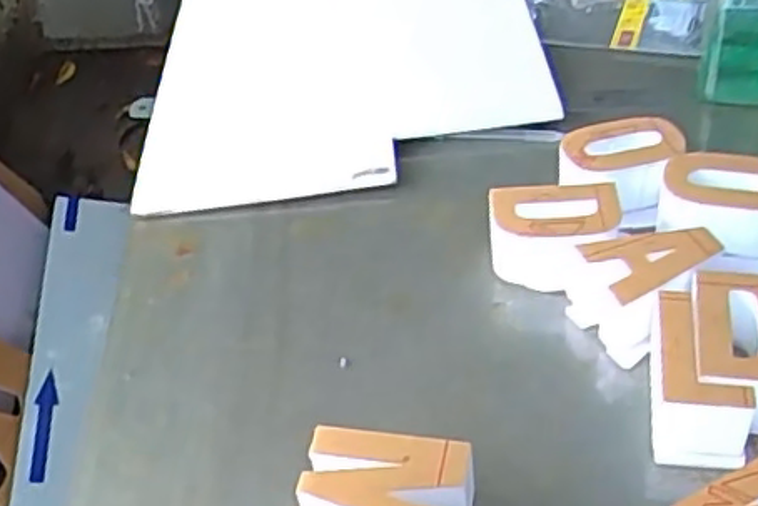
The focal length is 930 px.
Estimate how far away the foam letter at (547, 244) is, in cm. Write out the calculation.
Endpoints: (489, 228), (619, 228)
Actual size ≈ 8.6 cm
Size in pixels = 619 - 489 = 130 px
Distance = focal length * actual size / size in pixels = 930 * 8.6 / 130 = 61.5 cm
